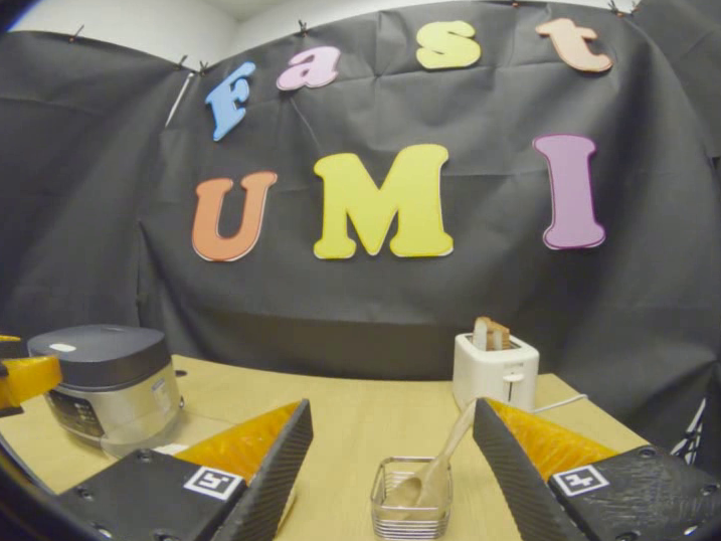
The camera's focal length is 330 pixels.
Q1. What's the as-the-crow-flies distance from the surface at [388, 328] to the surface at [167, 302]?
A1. Approx. 62.0 cm.

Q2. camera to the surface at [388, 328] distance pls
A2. Approx. 60.4 cm.

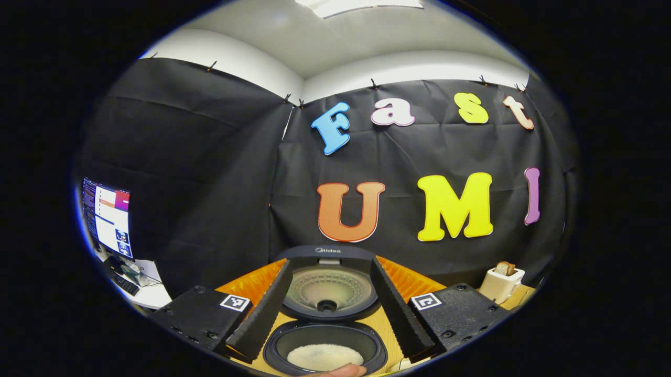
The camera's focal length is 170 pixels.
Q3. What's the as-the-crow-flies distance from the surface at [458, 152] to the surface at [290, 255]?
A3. Approx. 73.7 cm.

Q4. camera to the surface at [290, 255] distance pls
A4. Approx. 21.4 cm.

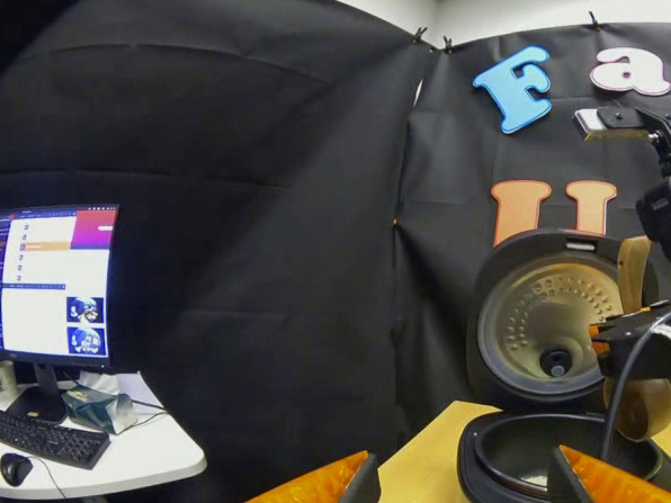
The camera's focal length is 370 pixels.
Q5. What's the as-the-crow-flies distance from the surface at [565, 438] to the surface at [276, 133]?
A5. Approx. 91.9 cm.

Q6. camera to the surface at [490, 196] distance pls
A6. Approx. 86.7 cm.

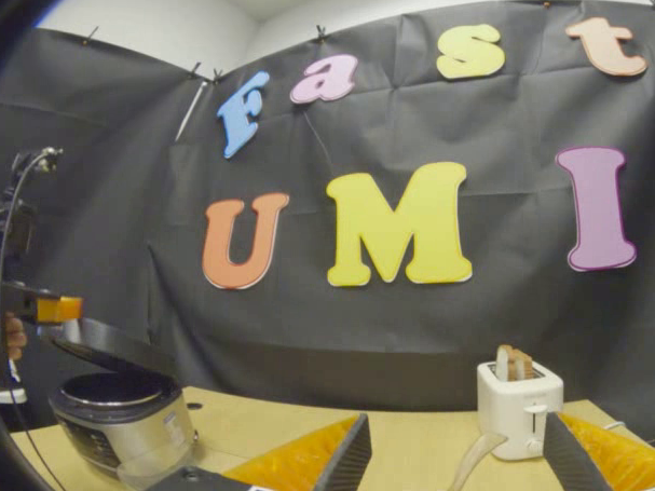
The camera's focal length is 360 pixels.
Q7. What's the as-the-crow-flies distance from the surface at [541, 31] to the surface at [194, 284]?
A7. Approx. 105.9 cm.

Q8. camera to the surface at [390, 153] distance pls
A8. Approx. 67.2 cm.

